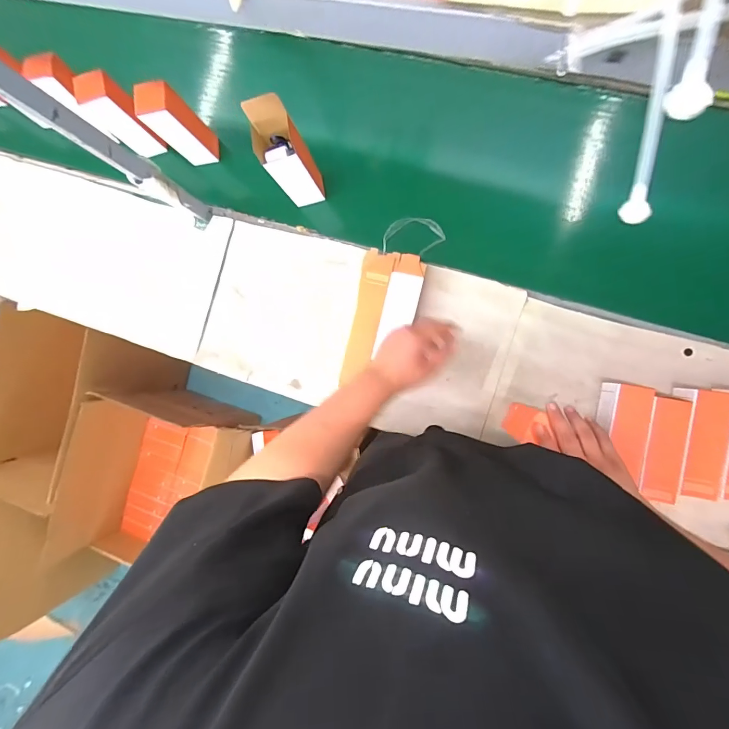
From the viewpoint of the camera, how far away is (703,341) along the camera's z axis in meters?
0.651

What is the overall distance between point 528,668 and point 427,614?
5.0 cm

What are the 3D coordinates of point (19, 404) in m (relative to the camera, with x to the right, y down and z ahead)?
(-1.347, 0.157, 1.455)

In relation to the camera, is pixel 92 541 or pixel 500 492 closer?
pixel 500 492

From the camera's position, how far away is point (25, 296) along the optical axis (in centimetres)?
92.6

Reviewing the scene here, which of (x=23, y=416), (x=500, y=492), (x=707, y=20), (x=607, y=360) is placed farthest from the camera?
(x=23, y=416)

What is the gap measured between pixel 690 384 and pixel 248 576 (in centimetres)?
78.6

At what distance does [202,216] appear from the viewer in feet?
2.718

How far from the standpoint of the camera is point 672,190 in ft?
2.445

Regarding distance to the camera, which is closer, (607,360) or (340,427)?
(340,427)

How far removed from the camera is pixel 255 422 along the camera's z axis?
157.2cm

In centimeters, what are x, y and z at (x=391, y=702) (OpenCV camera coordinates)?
(1.1, 14.2, 15.6)

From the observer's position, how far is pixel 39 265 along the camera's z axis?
0.940 meters

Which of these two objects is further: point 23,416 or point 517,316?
point 23,416

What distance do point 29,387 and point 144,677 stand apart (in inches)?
70.79

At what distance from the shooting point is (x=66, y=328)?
5.017ft

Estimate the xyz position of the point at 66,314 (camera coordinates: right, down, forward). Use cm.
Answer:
(-71.5, -11.9, 89.6)

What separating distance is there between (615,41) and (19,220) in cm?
126.5

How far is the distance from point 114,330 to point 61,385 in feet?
3.308

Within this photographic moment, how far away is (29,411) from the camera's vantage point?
1493mm

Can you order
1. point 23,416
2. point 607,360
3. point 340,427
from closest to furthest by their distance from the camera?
1. point 340,427
2. point 607,360
3. point 23,416

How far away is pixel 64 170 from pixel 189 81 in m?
0.442

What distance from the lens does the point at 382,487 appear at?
1.007 feet
